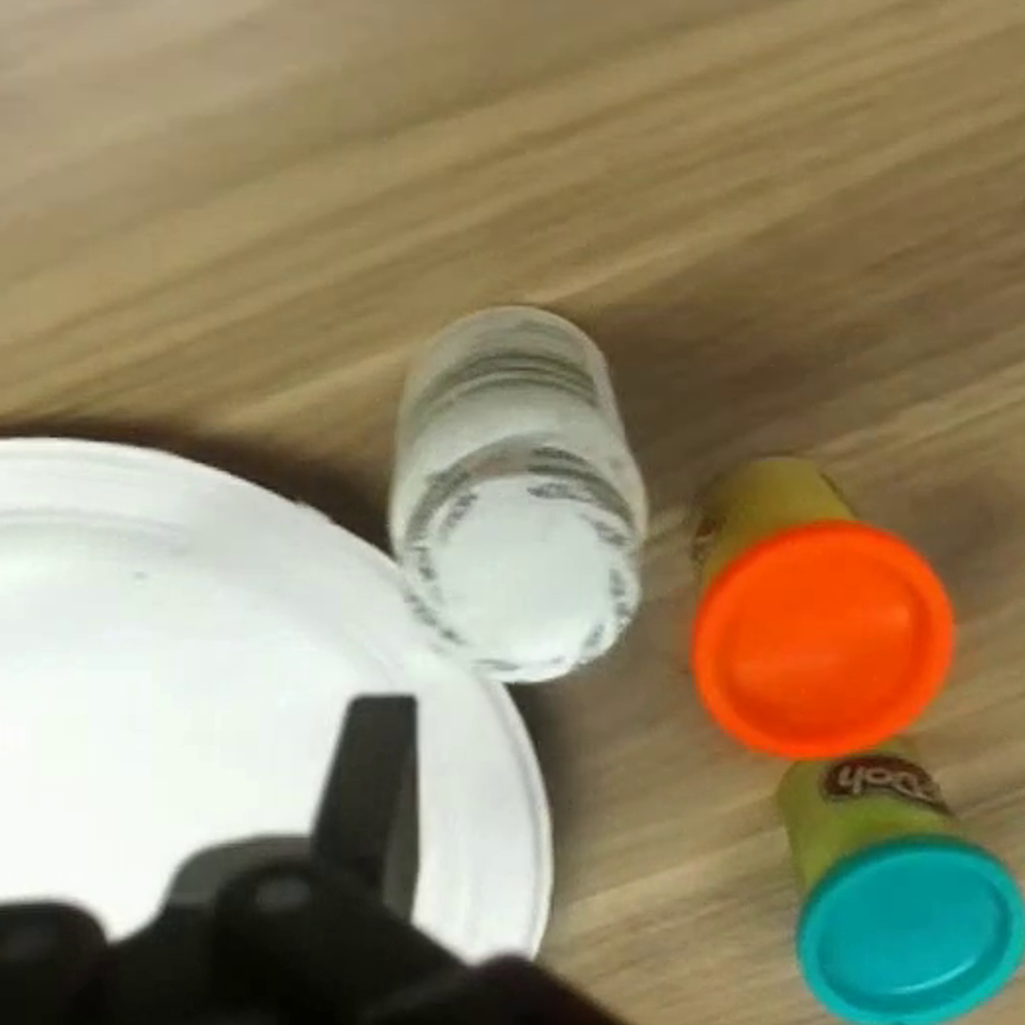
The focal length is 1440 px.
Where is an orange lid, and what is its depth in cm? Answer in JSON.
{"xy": [822, 612], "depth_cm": 28.2}
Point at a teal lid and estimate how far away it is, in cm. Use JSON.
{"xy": [911, 937], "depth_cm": 32.2}
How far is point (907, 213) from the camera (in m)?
0.300
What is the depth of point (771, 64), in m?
0.285
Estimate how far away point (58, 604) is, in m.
0.325
